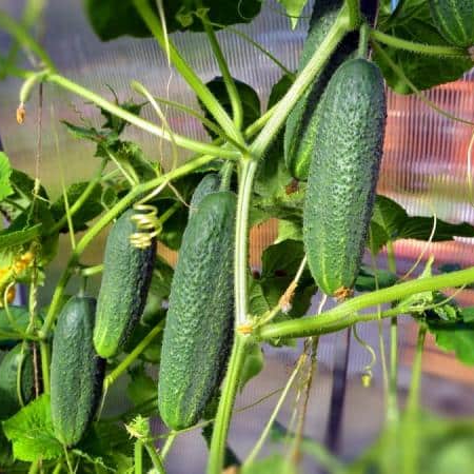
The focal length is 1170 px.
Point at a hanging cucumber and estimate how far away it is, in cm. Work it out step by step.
Location: (344, 174)
Opposite edges: (328, 294), (359, 58)
Apparent size = sqrt((359 - 328)**2 + (294 - 58)**2) = 238 px
Physical size ~ 10.4 cm
Depth = focal length * physical size / apparent size = 1170 * 10.4 / 238 = 51.1 cm
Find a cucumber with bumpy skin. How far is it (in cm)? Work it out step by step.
Location: (199, 313)
Opposite edges: (180, 429), (218, 193)
Apparent size = sqrt((218 - 180)**2 + (429 - 193)**2) = 239 px
Physical size ~ 11.0 cm
Depth = focal length * physical size / apparent size = 1170 * 11.0 / 239 = 53.8 cm
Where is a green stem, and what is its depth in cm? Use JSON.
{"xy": [393, 294], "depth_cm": 51.0}
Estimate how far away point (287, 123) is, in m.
0.574
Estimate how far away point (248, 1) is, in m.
0.649
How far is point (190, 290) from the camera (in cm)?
53.4
